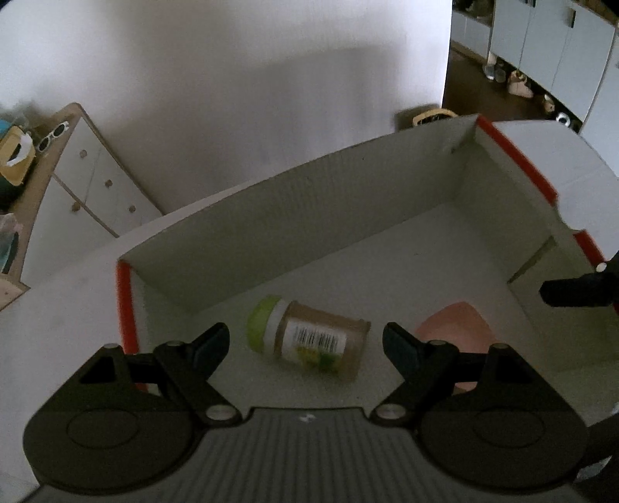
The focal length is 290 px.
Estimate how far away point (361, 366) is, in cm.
20.4
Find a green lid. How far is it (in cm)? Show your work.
Pixel: (256, 324)
Endpoints: (251, 348), (269, 295)
Span in the image = √((269 - 251)² + (348 - 295)²) = 56 px
True span ≈ 3.9 cm
Distance = focal length × true span / span in the image = 290 × 3.9 / 56 = 20.2 cm
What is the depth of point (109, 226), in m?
0.65
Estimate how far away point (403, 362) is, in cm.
10.7
